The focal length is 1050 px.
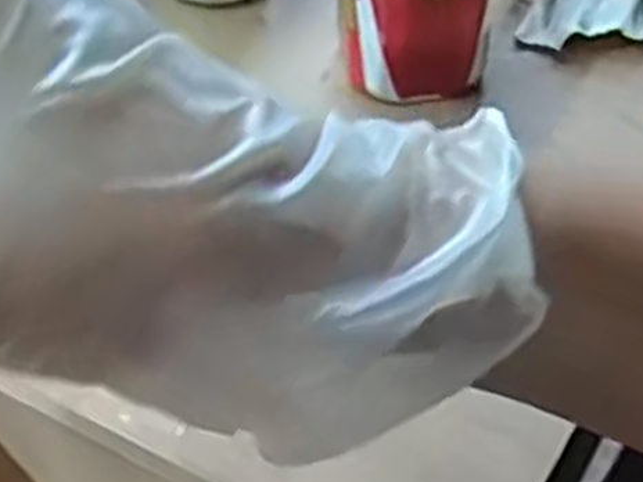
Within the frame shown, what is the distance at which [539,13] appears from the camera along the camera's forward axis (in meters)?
0.519

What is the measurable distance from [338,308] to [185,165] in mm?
32

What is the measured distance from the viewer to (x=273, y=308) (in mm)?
152

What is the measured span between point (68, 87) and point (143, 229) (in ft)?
0.070

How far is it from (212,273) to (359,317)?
0.083 ft

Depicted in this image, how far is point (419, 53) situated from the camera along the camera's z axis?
463 millimetres

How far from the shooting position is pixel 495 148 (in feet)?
0.616

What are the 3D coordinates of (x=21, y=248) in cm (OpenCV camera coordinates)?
(-3.9, 0.1, 13.3)

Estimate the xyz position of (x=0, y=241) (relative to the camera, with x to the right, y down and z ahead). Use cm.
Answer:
(-4.1, 0.0, 13.2)

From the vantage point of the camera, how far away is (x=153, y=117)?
144 mm

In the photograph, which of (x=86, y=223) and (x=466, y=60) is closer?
(x=86, y=223)

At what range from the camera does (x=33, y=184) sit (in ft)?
0.440

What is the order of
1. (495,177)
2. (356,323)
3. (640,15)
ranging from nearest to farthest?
(356,323)
(495,177)
(640,15)

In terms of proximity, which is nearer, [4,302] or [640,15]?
[4,302]

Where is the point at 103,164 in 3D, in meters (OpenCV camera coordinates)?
(-0.029, -0.010, 0.138)

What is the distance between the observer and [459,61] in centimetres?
47.0

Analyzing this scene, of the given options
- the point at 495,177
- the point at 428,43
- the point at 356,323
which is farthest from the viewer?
the point at 428,43

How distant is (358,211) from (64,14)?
52mm

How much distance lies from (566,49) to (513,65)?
25mm

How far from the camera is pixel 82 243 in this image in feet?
0.448

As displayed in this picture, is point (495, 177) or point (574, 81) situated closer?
point (495, 177)

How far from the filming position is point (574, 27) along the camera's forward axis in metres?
0.495
